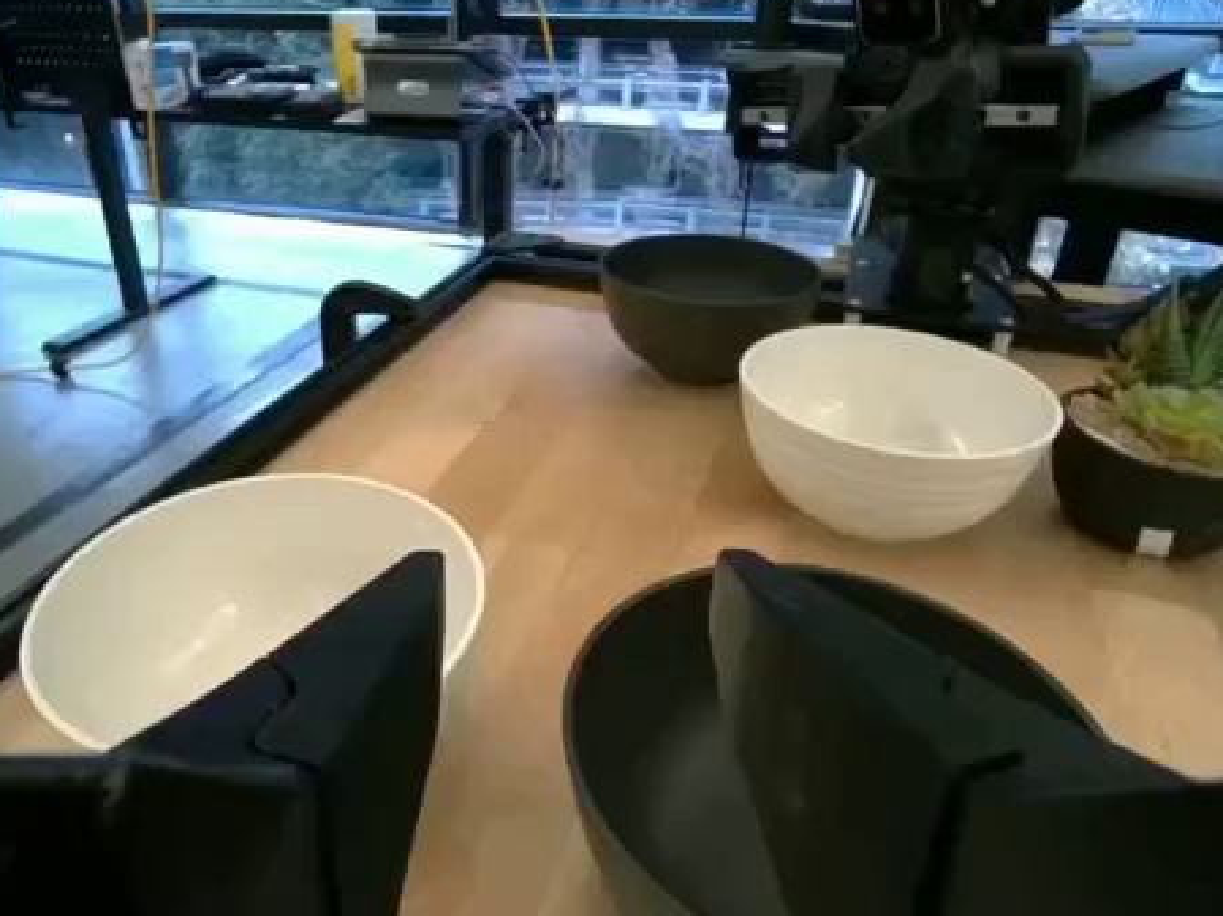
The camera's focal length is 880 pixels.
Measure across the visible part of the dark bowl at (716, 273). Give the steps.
Actual size ≈ 13.2 cm
Edge pixels: (607, 309), (811, 309)
Apparent size = 811 - 607 = 204 px
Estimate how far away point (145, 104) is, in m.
2.181
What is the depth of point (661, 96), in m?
3.126
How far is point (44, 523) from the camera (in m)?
1.947
